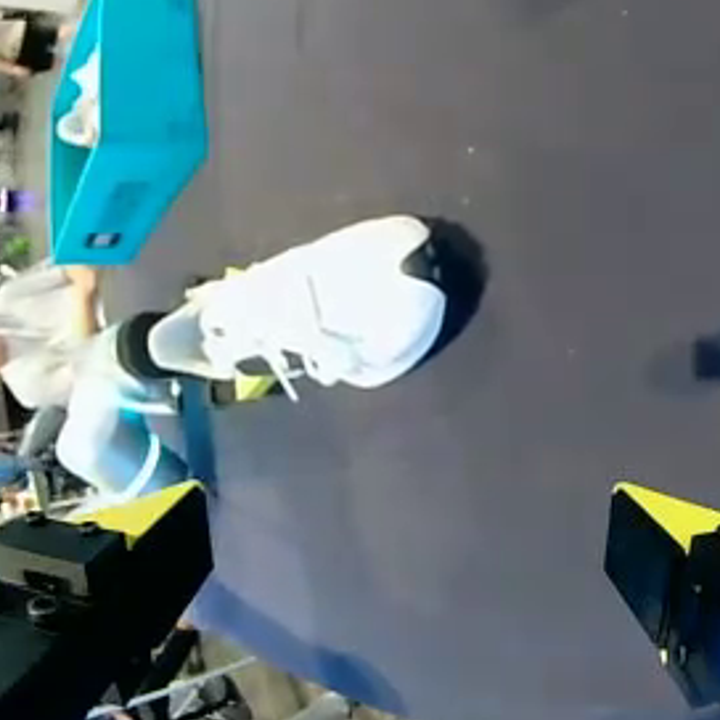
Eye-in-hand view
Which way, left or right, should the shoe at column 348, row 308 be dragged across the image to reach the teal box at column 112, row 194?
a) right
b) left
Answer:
b
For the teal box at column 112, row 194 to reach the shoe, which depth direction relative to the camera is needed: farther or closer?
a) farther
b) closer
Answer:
b
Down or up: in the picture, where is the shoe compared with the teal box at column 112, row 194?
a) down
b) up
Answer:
a
